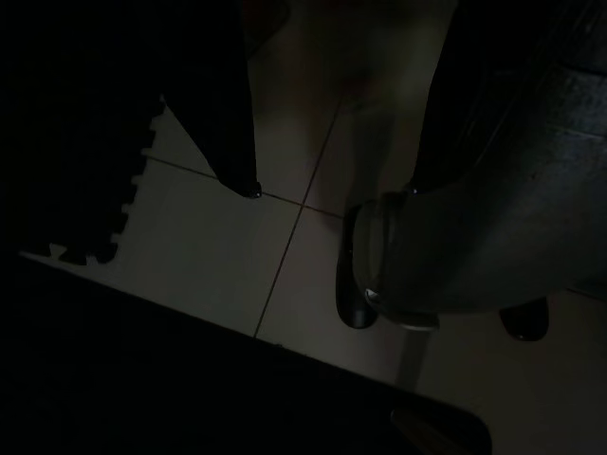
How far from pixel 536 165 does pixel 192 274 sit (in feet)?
1.983

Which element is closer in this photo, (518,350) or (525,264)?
(525,264)

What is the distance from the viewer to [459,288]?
0.197 metres

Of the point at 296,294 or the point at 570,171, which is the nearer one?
the point at 570,171

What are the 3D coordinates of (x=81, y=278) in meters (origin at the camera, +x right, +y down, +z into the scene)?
(-0.396, 0.074, 0.656)

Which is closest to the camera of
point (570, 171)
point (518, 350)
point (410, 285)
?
point (570, 171)

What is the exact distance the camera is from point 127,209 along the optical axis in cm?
69.3

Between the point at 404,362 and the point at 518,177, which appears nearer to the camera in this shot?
the point at 518,177

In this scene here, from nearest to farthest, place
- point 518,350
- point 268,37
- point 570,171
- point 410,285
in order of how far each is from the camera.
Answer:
1. point 570,171
2. point 410,285
3. point 518,350
4. point 268,37

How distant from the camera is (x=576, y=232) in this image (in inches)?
5.71

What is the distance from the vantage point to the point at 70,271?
664mm

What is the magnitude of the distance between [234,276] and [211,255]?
0.190ft

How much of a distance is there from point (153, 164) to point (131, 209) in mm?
97

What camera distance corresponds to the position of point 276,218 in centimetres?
66.9

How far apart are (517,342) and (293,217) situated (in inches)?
16.53

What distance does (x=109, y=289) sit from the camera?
2.116 ft

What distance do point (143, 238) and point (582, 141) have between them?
2.231 feet

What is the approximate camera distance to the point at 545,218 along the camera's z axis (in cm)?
14.1

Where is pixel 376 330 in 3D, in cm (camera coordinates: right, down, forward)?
(11.5, 15.3, 61.0)

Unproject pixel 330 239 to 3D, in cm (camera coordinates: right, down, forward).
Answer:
(4.4, 0.6, 65.4)

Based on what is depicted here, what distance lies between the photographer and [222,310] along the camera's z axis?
24.94 inches

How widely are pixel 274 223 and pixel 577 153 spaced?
1.873 feet

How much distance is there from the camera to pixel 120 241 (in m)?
0.678
